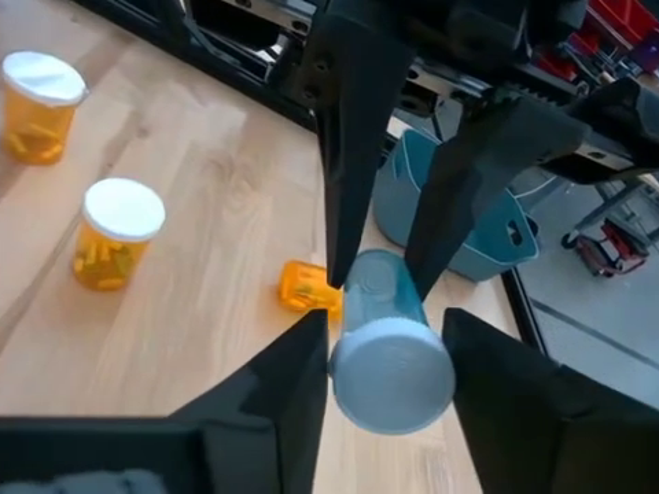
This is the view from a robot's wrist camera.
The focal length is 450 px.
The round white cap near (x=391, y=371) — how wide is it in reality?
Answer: It's about 2.5 centimeters across.
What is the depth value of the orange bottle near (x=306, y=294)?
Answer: That's 36.5 centimeters.
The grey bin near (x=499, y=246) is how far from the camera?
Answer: I'd say 58.6 centimeters.
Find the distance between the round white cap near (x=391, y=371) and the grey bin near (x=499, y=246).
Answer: Best guess: 53.3 centimeters.
